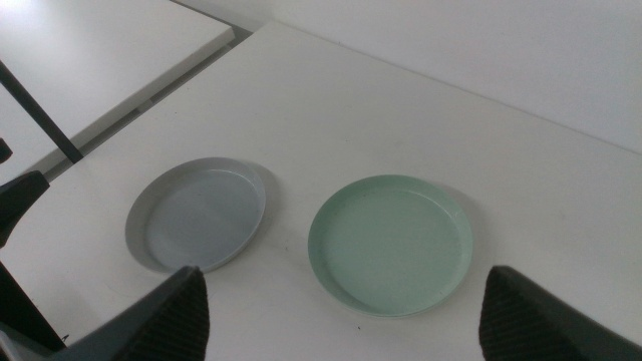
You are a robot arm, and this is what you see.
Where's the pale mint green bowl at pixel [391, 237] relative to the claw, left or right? right
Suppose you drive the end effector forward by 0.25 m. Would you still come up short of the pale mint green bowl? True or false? true
